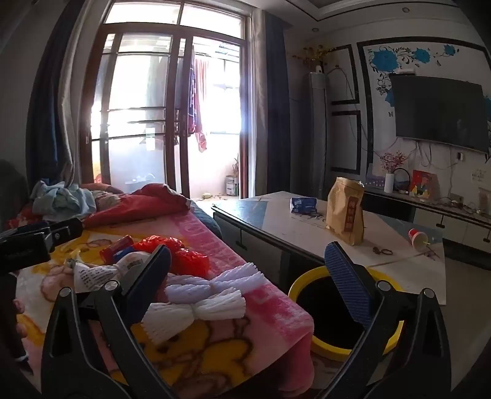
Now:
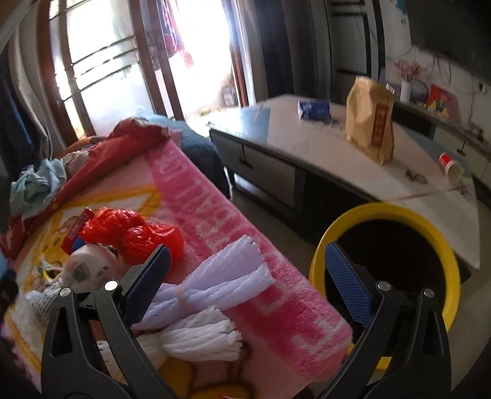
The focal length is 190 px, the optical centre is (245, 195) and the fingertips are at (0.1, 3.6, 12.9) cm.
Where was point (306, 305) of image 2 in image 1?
[282, 301]
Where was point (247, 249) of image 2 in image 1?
[250, 268]
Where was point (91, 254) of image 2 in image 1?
[148, 256]
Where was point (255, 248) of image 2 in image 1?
[255, 268]
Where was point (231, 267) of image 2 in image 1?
[241, 273]
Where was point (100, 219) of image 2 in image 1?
[157, 239]
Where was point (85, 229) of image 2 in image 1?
[143, 242]
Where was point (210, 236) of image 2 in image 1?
[224, 268]
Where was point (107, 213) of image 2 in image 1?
[161, 237]
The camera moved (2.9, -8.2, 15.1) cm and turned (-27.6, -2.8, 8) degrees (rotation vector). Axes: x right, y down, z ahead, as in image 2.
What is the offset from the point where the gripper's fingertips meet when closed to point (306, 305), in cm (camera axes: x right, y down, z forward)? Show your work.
In image 1: (282, 301)
Lens distortion: large, but it has little effect on this depth
With the camera's turn undone = (282, 301) rotated by (27.6, 2.8, -8) degrees = (294, 195)
Shift in y = 195 - 305 = -110 px
Pixels from centre = 195 - 195 = 0 px
Depth = (focal length * move down - pixels from centre * move ahead) / shift = (190 * (-8.2) - 0 * 15.1) / (-110) = (-1558 - 0) / (-110) = -1558 / (-110) = 14.2 cm
Right of the camera ≈ 5.4 cm
Down from the camera ≈ 9.8 cm
Offset = (right, down, depth) - fingertips = (5.4, 9.8, 14.2) - (0.1, 3.6, 12.9) = (5.3, 6.2, 1.3) cm
Between the fingers? no
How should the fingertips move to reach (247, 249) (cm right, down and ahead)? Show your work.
In image 1: (250, 268)
Lens distortion: small
With the camera's turn undone = (250, 268) rotated by (27.6, 2.8, -8) degrees = (262, 171)
Shift in y = 171 - 249 = -78 px
Pixels from centre = 171 - 195 = -24 px
Depth = (focal length * move down - pixels from centre * move ahead) / shift = (190 * (-8.2) - (-24) * 15.1) / (-78) = (-1558 - (-362.4)) / (-78) = -1195.6 / (-78) = 15.3 cm
Right of the camera ≈ 0.2 cm
Down from the camera ≈ 4.6 cm
Offset = (right, down, depth) - fingertips = (0.2, 4.6, 15.3) - (0.1, 3.6, 12.9) = (0.1, 1.0, 2.4) cm
Between the fingers? no
